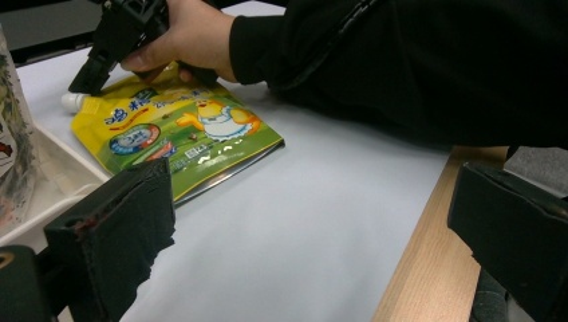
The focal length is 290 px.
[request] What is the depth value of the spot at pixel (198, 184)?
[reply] approx. 21.9 cm
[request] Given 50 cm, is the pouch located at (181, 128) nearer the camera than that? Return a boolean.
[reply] true
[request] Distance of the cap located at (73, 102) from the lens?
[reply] approx. 29.4 cm
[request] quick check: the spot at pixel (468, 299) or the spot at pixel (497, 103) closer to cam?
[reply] the spot at pixel (468, 299)
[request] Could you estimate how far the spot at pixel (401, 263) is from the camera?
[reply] approx. 20.8 cm
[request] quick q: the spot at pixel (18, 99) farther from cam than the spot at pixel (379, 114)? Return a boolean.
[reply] false
